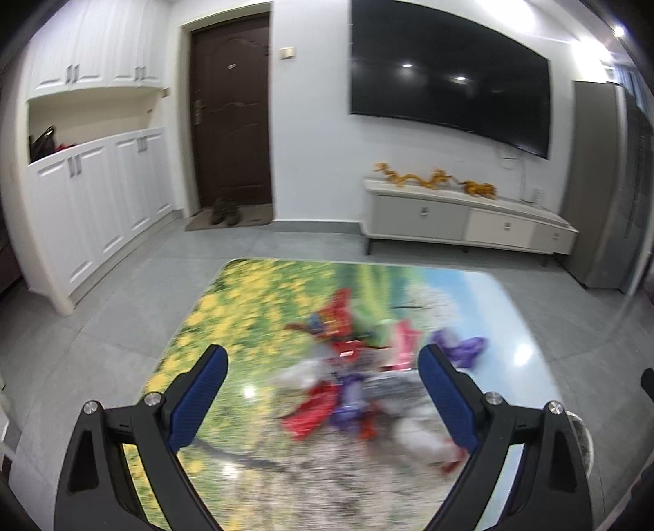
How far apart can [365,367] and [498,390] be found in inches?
7.31

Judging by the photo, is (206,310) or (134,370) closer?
(206,310)

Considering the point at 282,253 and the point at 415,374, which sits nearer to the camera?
the point at 415,374

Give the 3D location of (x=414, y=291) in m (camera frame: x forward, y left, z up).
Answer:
(0.422, -0.160, -0.028)

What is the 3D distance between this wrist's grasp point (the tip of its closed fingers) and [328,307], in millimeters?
138

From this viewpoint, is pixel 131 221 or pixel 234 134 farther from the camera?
pixel 234 134

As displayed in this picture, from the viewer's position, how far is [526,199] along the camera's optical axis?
4.689 feet

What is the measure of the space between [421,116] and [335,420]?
1568 mm

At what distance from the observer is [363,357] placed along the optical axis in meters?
0.268

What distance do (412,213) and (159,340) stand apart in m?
1.429

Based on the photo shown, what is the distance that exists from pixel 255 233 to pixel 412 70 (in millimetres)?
1530

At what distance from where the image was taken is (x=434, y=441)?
0.589 feet

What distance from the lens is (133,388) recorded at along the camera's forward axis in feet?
2.233

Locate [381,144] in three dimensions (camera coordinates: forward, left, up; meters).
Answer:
(1.378, -0.357, 0.809)

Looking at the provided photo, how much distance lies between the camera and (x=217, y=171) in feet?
6.926

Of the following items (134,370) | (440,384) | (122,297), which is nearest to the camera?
(440,384)

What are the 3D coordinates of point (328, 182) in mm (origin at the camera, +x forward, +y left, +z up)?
(1550, -34, 599)

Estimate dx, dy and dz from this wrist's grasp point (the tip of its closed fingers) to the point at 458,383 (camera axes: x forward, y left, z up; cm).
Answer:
(-5.6, -4.8, -0.4)

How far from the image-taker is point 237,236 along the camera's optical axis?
5.631 ft

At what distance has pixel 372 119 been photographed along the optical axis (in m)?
1.290

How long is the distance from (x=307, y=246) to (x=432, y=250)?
0.813m

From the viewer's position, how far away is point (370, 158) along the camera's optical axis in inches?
56.41

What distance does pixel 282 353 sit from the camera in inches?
12.33

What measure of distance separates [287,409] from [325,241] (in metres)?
1.433

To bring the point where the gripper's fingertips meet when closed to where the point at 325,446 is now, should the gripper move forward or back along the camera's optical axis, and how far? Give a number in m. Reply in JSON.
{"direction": "forward", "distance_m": 0.077}

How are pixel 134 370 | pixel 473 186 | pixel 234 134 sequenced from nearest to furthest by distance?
1. pixel 134 370
2. pixel 473 186
3. pixel 234 134

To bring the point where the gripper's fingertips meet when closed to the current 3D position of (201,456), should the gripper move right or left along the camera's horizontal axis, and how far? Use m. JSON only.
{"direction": "left", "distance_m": 0.125}
